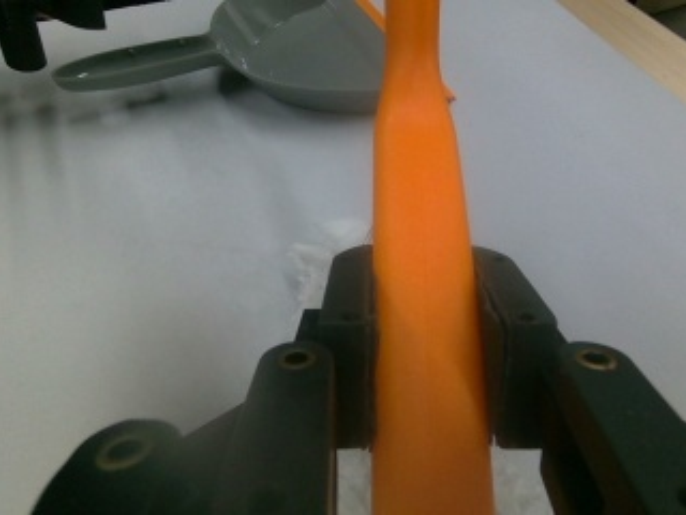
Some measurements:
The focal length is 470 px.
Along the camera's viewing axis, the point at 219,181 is 30.2cm out.
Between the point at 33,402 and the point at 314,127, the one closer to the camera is the point at 33,402.
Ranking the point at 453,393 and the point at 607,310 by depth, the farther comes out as the point at 607,310.
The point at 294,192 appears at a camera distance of 29.3cm.
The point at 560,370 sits 6.5cm from the camera.
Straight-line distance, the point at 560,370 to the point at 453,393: 1.9cm.
